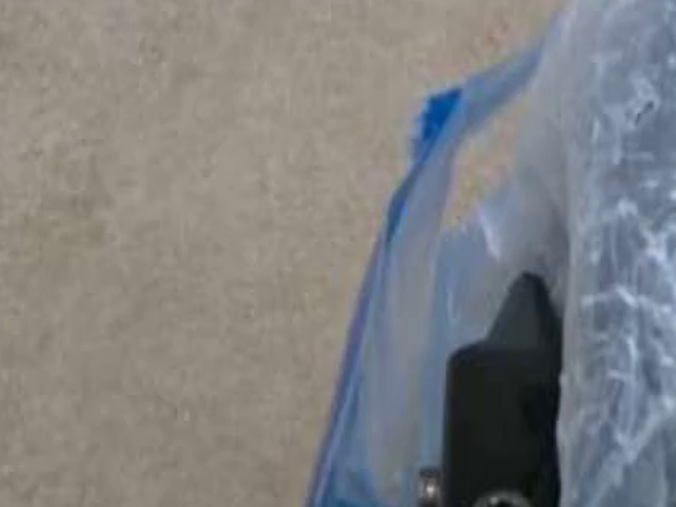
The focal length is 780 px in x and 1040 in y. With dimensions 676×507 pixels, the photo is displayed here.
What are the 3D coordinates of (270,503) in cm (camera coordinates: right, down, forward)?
(-3.6, 10.6, 45.0)

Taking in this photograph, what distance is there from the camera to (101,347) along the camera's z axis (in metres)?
0.488

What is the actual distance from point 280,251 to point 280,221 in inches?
0.65

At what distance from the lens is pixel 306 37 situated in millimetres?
569

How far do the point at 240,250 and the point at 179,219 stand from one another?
4.1cm

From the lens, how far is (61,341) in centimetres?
49.1

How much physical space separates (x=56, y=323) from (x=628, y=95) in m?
0.448

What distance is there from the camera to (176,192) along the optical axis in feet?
1.729

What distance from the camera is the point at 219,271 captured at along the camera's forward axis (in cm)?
50.6

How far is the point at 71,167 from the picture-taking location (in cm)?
53.6

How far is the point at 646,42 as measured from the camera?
96 millimetres

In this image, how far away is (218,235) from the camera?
0.514 m

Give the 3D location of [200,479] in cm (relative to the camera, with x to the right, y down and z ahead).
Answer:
(-7.5, 9.6, 45.7)

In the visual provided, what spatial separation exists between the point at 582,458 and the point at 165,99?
1.608ft

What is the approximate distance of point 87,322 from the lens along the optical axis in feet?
1.624

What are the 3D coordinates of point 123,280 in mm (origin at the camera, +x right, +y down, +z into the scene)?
(-125, 14, 505)

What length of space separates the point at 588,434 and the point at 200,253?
1.424 ft

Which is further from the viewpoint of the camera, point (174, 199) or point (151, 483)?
point (174, 199)

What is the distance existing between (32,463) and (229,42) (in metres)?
0.241
